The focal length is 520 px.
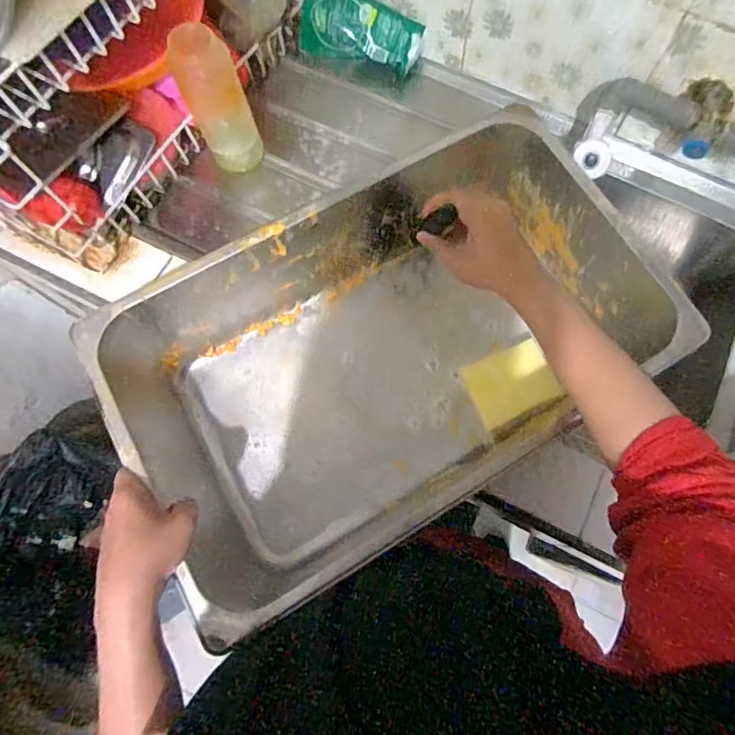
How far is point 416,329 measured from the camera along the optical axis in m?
0.64

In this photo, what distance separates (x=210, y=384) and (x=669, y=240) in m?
0.72

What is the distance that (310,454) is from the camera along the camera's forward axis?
24.10 inches

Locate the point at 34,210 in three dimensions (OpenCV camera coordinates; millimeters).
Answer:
(-385, -188, 638)

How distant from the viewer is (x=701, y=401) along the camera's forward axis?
2.087ft

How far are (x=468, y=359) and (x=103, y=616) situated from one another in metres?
0.43

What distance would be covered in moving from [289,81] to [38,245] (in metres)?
0.43

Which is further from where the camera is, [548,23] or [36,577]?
[36,577]

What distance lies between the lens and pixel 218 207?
73.7 centimetres

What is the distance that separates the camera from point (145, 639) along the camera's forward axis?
0.42 meters

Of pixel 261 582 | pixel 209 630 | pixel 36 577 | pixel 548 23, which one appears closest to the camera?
pixel 209 630

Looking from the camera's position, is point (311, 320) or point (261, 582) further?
point (311, 320)

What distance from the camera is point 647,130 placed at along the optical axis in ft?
2.23

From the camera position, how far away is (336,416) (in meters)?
0.62

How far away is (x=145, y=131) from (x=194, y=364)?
326 millimetres

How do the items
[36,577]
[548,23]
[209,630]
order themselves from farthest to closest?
[36,577]
[548,23]
[209,630]

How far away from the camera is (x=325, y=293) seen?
0.66m

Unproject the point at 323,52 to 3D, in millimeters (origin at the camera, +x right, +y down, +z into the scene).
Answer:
(-62, -488, 777)

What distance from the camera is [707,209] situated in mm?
718

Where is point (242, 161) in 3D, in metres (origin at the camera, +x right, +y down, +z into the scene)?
(-0.169, -0.292, 0.727)

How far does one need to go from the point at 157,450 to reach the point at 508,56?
694 millimetres

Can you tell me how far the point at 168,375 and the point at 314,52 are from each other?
0.54m
